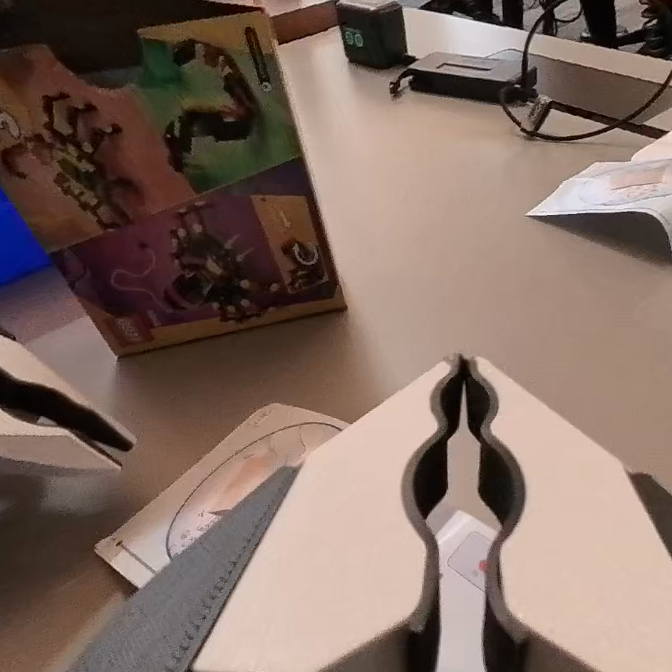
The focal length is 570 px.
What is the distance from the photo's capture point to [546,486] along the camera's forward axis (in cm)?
8.4

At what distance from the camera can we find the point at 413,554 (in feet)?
0.25

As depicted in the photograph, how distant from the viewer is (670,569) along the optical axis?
0.07 m

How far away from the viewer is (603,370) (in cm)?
28.3

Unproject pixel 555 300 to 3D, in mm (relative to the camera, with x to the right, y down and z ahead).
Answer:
(135, -21, 336)

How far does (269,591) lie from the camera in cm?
7.4

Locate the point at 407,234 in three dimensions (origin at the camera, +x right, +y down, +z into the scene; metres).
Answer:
(0.057, -0.071, 0.431)

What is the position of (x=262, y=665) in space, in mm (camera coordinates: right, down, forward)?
(-8, 38, 64)

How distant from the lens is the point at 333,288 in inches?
14.28

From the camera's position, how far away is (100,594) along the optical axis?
0.834 feet

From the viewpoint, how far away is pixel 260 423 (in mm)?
302

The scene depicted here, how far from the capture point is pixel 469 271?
378mm
